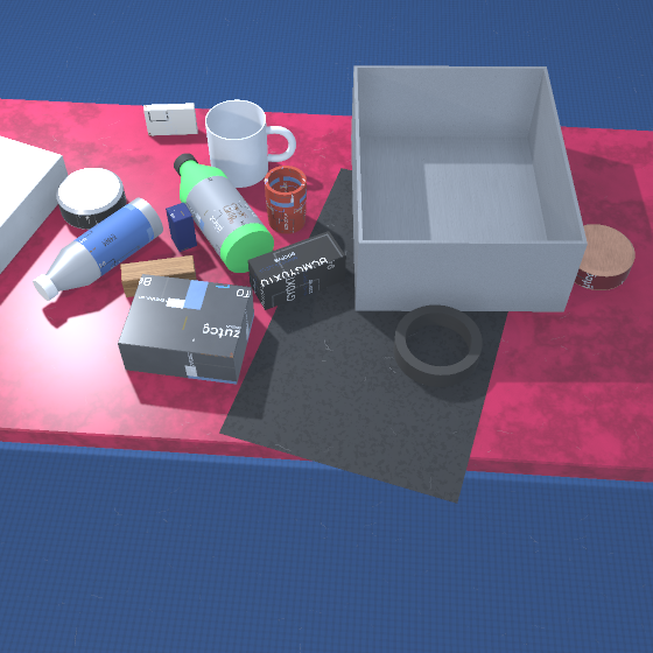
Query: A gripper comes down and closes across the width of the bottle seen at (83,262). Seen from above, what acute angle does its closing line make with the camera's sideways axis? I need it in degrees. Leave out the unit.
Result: 42
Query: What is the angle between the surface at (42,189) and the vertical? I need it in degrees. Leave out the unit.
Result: 1
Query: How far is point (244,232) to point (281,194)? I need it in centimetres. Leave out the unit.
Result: 7.3
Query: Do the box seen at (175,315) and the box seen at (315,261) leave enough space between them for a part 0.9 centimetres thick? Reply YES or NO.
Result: YES
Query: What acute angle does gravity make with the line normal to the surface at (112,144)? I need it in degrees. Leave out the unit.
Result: 0
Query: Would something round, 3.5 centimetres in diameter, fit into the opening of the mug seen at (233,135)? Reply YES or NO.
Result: YES
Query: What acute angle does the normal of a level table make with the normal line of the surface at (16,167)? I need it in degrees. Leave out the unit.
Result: 0
